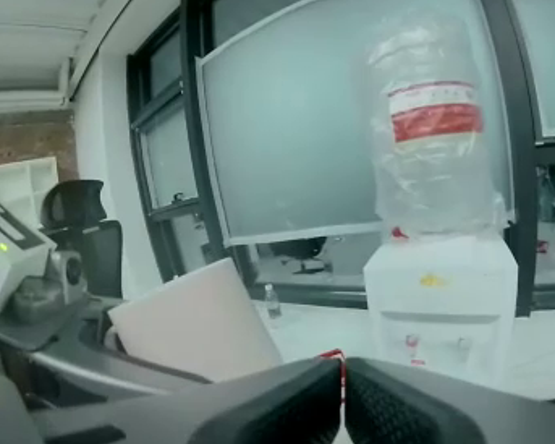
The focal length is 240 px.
- Compute the depth of the point at (262,221) in camera coordinates.
- about 145 centimeters
- Compute the depth of the point at (275,89) in camera coordinates.
- about 122 centimeters
- Compute the depth of the point at (262,227) in camera coordinates.
- about 146 centimeters
- Compute the depth of the point at (507,78) in camera coordinates.
- about 55 centimeters
- Compute the depth of the point at (193,57) in camera coordinates.
- about 151 centimeters
- Compute the depth of the point at (175,59) in camera coordinates.
- about 182 centimeters
- Please give distance of the point at (275,89) from the point at (262,221).
- about 72 centimeters
